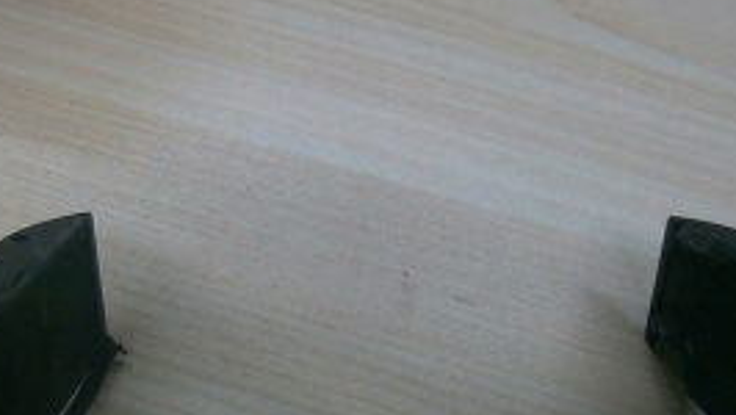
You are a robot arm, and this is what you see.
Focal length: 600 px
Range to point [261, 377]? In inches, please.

3.8 inches or so.

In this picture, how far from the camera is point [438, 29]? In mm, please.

About 132 millimeters.

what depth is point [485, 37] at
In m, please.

Close to 0.132 meters.

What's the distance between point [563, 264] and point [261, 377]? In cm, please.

~5.6 centimeters

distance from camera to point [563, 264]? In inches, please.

4.3 inches, roughly.

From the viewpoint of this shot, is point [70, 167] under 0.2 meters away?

yes

